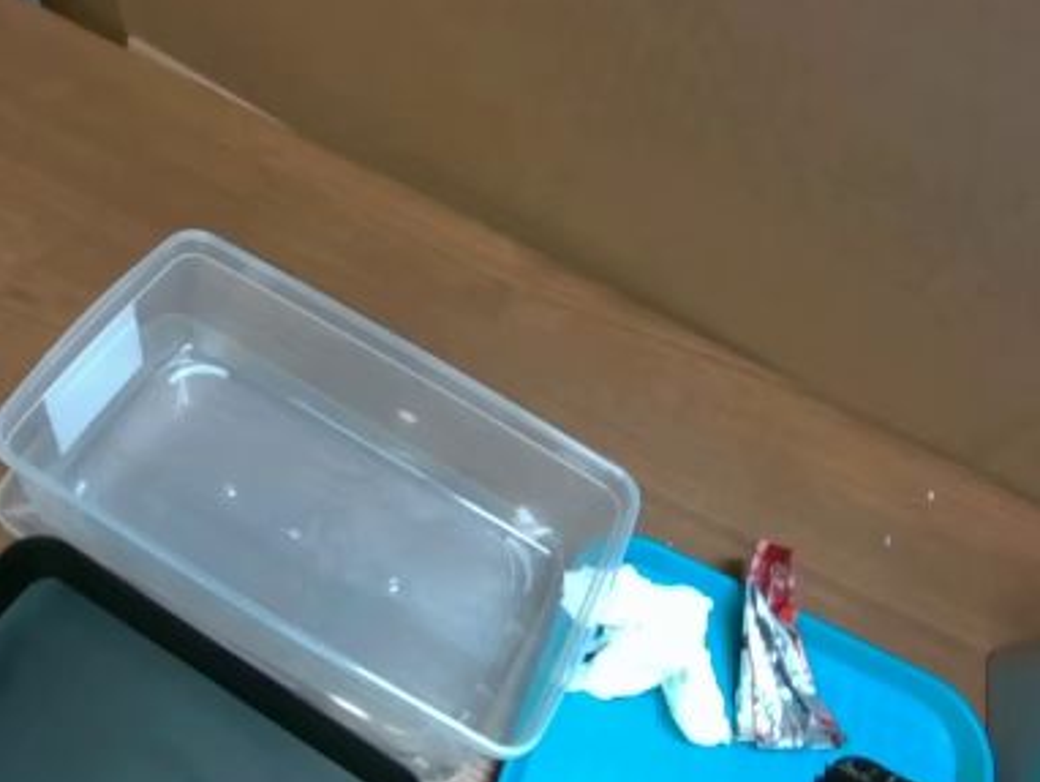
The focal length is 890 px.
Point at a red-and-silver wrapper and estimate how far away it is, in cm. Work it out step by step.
Pixel: (785, 720)
Edges: (789, 549), (789, 747)
Size in pixels = 747 - 549 = 198 px
Physical size ≈ 12.5 cm
Depth = focal length × physical size / size in pixels = 890 × 12.5 / 198 = 56.2 cm
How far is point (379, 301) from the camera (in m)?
0.658
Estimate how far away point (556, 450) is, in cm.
50.9
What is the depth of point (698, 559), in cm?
61.6
